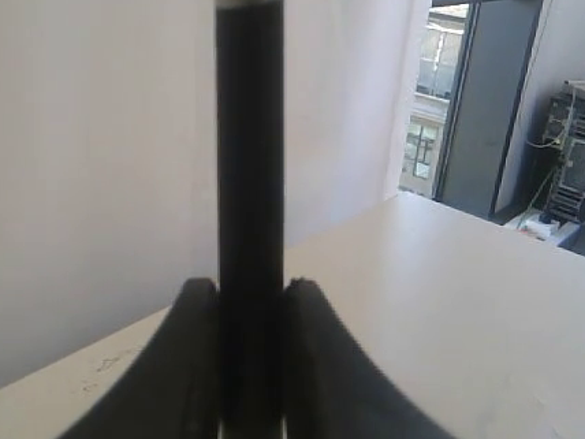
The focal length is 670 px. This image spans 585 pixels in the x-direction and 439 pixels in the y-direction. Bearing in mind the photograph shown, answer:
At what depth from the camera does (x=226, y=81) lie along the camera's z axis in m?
0.089

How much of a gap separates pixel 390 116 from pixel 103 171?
0.457 m

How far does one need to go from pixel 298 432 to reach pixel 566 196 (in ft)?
9.000

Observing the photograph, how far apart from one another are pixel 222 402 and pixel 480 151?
2.529 meters

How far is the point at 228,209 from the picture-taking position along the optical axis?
9.5cm

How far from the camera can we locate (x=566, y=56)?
2.588 m

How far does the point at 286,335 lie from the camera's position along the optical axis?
0.102 metres

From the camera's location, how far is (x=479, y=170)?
8.359 feet

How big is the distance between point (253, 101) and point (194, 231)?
59.7cm

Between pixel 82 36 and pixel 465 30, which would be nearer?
pixel 82 36

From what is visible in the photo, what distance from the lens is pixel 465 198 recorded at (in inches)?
102.67

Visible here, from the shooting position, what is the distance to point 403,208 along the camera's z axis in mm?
824

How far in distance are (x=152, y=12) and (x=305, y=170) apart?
12.13 inches

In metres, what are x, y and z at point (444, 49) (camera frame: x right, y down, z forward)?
(0.567, -0.632, 2.507)

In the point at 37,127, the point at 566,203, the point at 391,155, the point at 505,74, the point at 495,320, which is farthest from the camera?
the point at 566,203

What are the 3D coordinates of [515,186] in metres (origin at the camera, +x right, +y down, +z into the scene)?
(0.851, -0.131, 2.657)

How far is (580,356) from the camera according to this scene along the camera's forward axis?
592mm

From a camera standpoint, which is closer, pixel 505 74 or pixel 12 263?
pixel 12 263

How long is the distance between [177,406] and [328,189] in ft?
2.527

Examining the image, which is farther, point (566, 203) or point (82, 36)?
point (566, 203)

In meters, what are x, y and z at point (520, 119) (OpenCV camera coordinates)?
(0.813, -0.361, 2.465)

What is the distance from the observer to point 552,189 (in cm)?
265.9

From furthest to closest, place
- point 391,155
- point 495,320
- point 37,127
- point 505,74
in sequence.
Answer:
1. point 505,74
2. point 391,155
3. point 495,320
4. point 37,127
